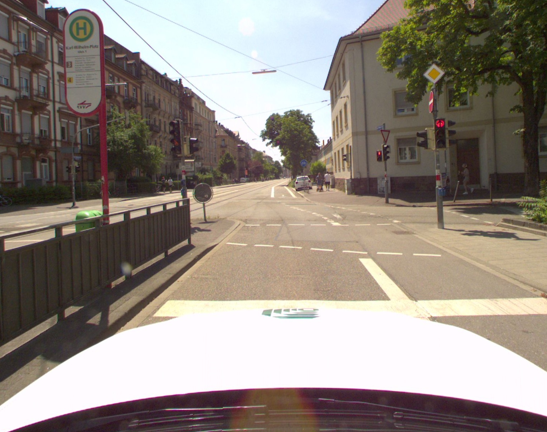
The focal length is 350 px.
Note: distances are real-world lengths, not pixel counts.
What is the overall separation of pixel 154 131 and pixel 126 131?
1606cm

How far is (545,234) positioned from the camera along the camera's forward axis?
304 inches

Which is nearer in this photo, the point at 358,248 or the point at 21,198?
the point at 358,248

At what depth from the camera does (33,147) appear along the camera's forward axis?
2859 cm

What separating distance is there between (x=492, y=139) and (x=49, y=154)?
116 ft

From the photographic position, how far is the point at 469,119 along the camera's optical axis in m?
19.5

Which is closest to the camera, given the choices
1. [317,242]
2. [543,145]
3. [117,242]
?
[117,242]

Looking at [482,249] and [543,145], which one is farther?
[543,145]

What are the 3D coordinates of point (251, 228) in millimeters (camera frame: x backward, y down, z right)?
(-10683, 342, -636)

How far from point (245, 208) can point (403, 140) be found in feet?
37.9

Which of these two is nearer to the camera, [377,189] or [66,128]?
[377,189]

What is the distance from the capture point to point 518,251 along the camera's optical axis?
6522 millimetres

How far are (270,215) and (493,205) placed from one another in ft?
31.7

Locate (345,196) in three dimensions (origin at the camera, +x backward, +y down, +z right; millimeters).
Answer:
(-22622, -1306, 4756)

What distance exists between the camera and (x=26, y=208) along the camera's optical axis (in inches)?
932

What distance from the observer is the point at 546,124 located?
17461 millimetres

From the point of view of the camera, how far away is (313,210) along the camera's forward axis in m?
15.3

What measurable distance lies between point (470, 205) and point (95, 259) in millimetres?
15507

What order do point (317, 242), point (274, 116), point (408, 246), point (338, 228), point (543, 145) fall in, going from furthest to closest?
point (274, 116), point (543, 145), point (338, 228), point (317, 242), point (408, 246)

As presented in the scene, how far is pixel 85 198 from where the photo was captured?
3048 centimetres

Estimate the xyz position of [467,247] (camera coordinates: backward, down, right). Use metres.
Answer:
(-7.13, 0.62, 3.98)

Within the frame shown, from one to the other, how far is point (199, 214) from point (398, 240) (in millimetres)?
9040

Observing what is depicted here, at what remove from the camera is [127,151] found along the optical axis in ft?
114
